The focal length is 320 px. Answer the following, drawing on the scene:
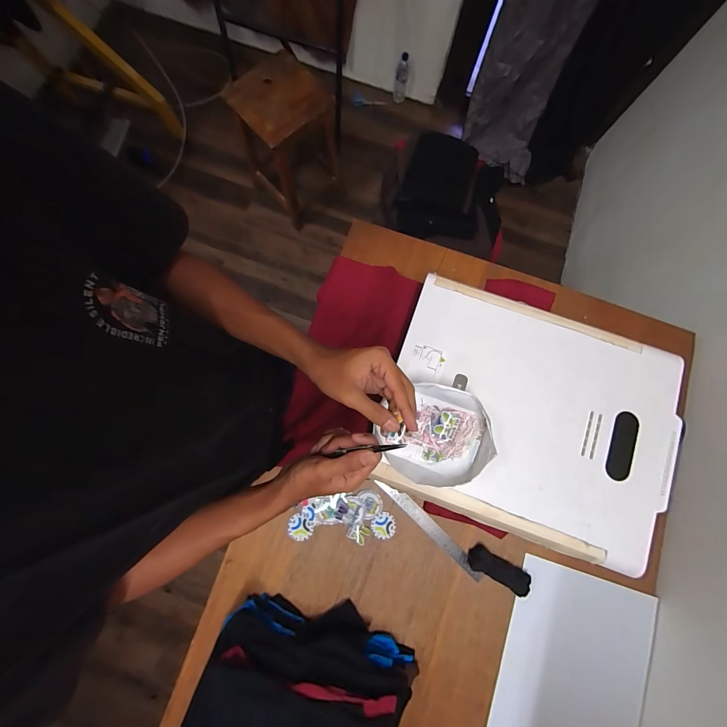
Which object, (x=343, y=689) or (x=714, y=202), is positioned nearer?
(x=343, y=689)

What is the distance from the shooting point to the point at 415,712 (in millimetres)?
648

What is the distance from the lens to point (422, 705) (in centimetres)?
64.7

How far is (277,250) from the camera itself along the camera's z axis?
166.6cm

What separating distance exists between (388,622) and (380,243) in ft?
2.792

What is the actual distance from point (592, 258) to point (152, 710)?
116.80 inches

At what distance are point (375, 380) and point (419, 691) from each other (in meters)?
0.706

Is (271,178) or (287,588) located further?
(271,178)

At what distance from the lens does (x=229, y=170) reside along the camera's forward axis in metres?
1.660

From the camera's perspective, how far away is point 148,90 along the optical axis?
146.4 centimetres

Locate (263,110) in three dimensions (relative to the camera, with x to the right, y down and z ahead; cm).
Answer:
(-37.6, -95.2, 120.6)

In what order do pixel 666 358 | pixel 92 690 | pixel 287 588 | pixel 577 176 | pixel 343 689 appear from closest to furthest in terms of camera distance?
pixel 343 689 < pixel 666 358 < pixel 287 588 < pixel 92 690 < pixel 577 176

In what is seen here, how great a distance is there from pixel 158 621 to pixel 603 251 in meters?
2.801

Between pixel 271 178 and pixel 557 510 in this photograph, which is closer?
pixel 557 510

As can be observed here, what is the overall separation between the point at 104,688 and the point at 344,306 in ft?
6.145

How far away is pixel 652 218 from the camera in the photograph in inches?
62.93

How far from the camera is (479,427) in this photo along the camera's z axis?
0.560 m

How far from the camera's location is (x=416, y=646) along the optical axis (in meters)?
0.659

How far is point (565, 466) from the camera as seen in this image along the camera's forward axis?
562 millimetres

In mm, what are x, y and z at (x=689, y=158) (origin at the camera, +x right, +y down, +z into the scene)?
(1504, -946, 1480)

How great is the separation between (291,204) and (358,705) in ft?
5.709

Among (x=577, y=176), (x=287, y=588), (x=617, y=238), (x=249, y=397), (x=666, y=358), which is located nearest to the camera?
(x=249, y=397)

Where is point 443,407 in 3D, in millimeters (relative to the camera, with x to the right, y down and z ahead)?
(141, 78, 566)
